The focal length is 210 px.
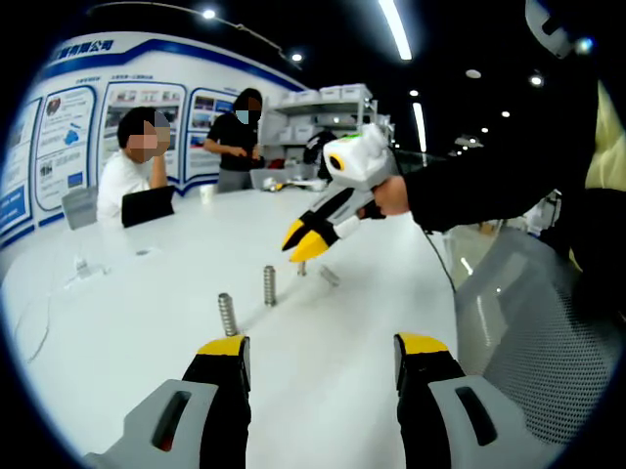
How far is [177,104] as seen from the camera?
1.435 metres

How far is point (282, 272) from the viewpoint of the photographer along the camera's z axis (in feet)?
1.174

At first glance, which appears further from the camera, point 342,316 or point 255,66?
point 255,66

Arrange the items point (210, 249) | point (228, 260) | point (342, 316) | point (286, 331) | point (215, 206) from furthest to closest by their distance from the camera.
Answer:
point (215, 206), point (210, 249), point (228, 260), point (342, 316), point (286, 331)

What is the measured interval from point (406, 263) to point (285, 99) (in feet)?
10.289

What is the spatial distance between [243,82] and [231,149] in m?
1.631

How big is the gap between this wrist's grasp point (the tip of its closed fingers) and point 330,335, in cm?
12.4

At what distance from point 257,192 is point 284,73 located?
274.2 cm

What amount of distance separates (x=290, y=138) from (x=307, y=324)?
9.654 feet

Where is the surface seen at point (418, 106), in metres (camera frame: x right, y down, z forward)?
(2.161, -2.909, 3.428)

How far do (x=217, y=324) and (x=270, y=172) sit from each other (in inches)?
58.21

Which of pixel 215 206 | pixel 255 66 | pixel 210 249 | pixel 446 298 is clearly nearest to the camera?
pixel 446 298

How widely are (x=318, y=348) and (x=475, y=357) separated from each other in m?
0.204

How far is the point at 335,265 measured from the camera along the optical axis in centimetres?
40.2

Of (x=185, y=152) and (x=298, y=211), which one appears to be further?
(x=185, y=152)

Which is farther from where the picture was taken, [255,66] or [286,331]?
[255,66]

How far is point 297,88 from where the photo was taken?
290.7 centimetres

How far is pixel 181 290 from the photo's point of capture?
26.5cm

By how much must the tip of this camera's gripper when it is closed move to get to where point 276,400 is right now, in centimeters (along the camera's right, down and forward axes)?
(-4.1, 8.3, 2.4)

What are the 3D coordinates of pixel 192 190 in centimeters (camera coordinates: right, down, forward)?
(-144.2, -57.0, 200.3)

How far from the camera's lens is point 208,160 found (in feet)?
6.816

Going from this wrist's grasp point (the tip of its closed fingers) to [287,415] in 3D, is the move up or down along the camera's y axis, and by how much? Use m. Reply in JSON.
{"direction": "down", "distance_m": 0.089}

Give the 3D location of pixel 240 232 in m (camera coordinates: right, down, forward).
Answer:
(-0.213, -0.021, 0.535)

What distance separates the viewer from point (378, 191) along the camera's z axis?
10.32 inches

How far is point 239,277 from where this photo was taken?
0.324 m

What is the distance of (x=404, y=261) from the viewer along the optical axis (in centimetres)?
44.0

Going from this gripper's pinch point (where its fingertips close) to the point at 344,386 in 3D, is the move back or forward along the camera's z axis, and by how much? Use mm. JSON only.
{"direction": "forward", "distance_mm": 44}
